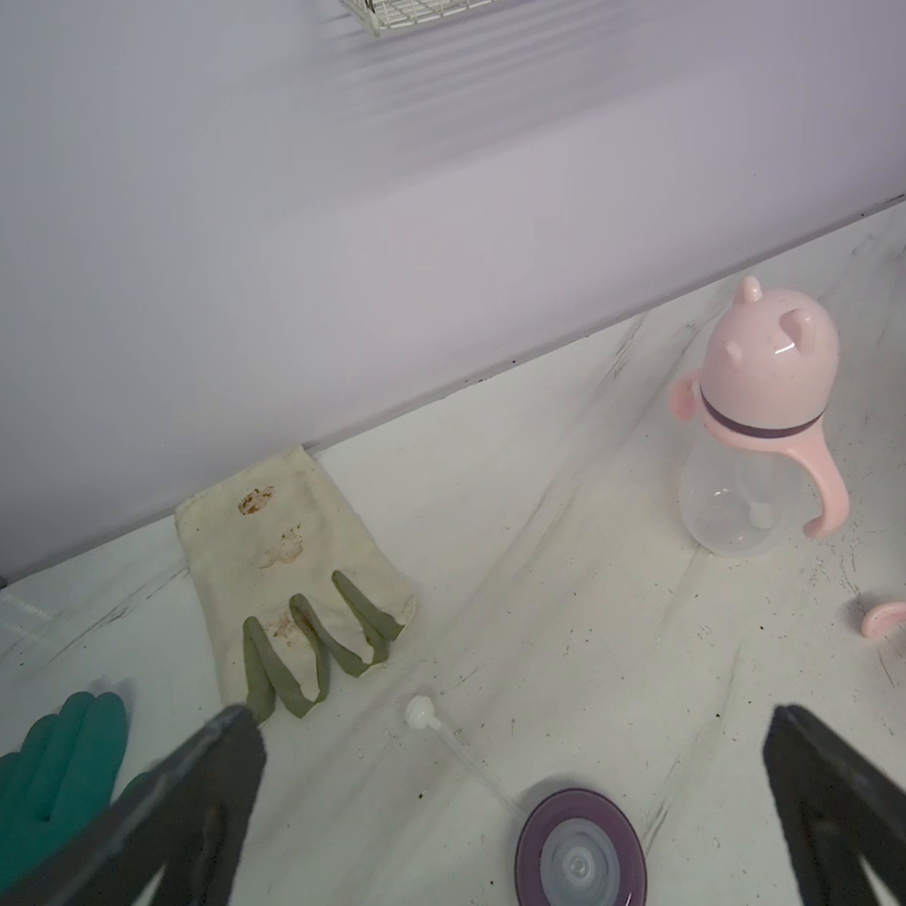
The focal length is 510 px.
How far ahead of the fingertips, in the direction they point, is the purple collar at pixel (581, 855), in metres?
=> 0.079 metres
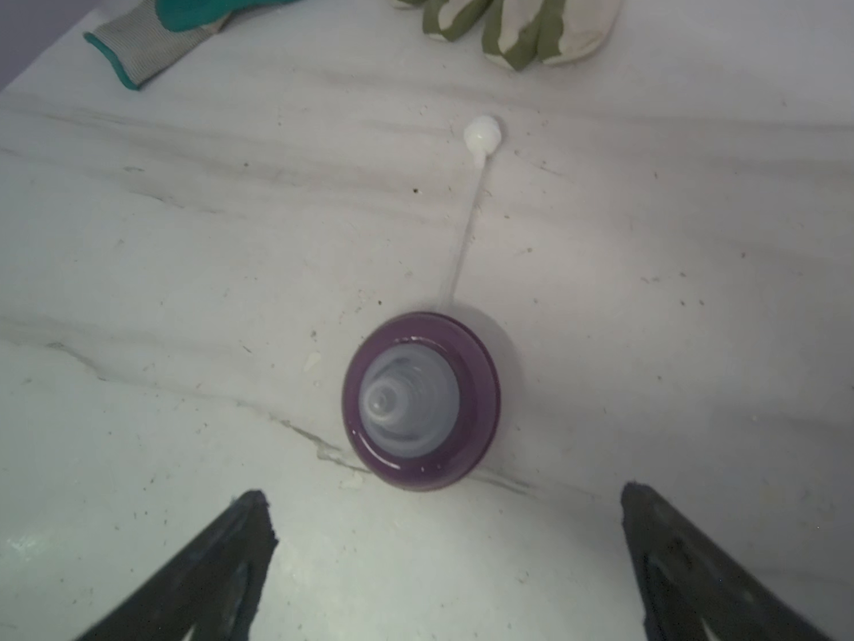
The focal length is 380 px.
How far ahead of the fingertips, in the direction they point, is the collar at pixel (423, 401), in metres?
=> 0.049 metres
